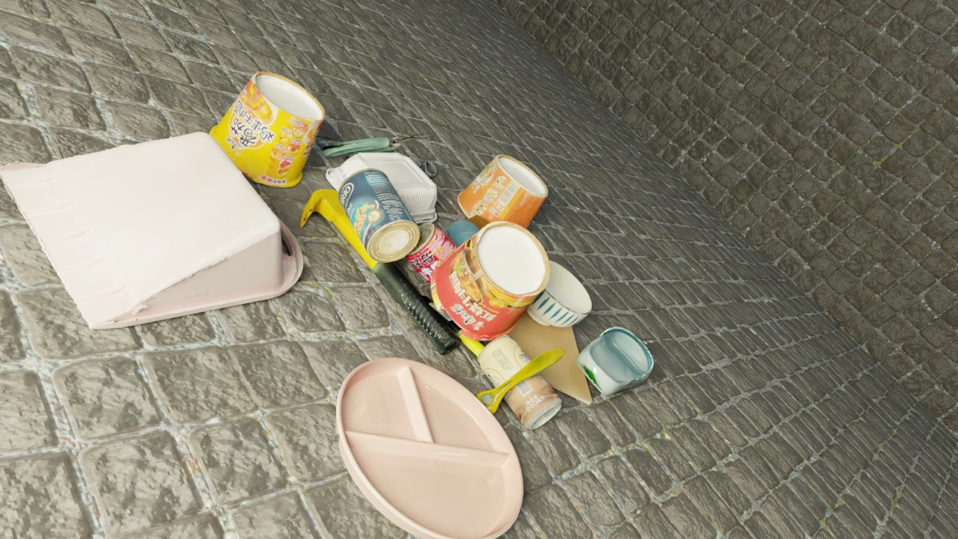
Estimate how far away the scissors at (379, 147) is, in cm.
110.7
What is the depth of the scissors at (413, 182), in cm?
124.9
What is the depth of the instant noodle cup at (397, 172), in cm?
109.8
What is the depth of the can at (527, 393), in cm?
89.2
